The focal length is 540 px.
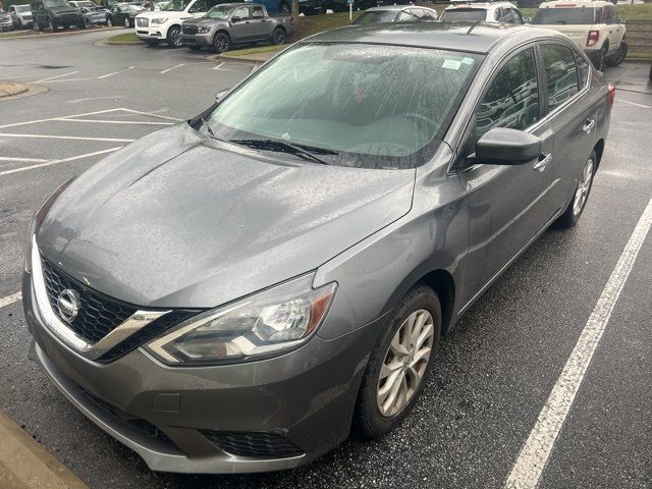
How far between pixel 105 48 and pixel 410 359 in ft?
74.8

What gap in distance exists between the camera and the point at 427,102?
279cm

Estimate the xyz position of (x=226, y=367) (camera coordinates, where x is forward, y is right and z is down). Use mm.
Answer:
(1811, -331, 410)

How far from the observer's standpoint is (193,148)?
288 cm

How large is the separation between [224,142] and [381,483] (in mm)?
1865

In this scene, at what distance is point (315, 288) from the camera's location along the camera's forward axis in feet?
6.25

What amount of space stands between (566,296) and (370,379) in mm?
2113

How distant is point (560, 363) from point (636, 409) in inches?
17.3

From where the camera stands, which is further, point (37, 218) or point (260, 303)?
point (37, 218)

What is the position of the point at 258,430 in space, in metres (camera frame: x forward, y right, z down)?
(1.89, -0.24, 0.65)

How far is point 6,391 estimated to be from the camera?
2670 millimetres

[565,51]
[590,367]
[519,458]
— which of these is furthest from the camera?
[565,51]

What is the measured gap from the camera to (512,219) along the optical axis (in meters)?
3.11

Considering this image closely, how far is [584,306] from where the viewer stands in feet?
11.7

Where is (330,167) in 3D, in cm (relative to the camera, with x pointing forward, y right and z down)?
(254, 2, -36)

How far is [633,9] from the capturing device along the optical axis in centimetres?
2523

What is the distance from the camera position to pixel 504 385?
282 cm

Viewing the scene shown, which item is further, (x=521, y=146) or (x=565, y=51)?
(x=565, y=51)

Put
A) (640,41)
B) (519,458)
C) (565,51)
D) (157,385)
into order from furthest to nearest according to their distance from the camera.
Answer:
(640,41)
(565,51)
(519,458)
(157,385)

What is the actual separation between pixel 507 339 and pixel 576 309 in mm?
660

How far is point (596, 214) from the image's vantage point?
5.11m

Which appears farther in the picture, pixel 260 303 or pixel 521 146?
pixel 521 146

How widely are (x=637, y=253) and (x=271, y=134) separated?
3.18 meters
